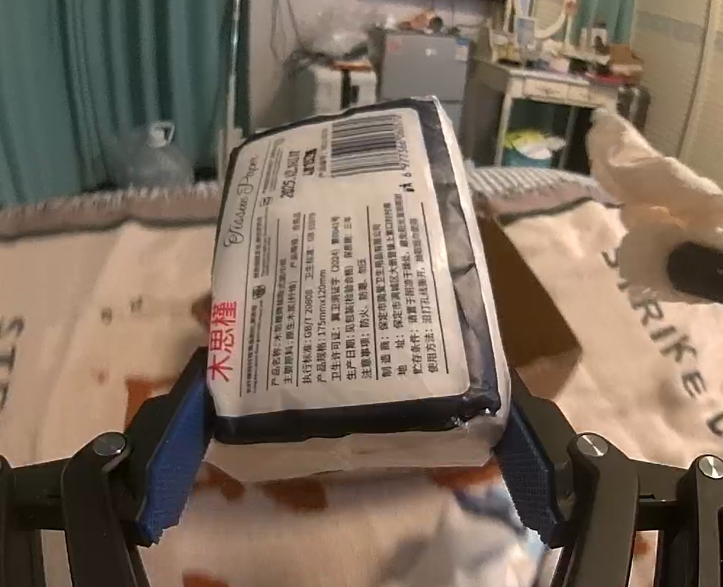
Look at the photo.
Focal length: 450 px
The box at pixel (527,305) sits 0.346m from the camera.
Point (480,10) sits 1.913m from the camera.
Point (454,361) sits 0.092m from the camera.
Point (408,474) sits 0.320m from the camera.
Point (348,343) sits 0.097m from the camera.
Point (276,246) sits 0.112m from the camera.
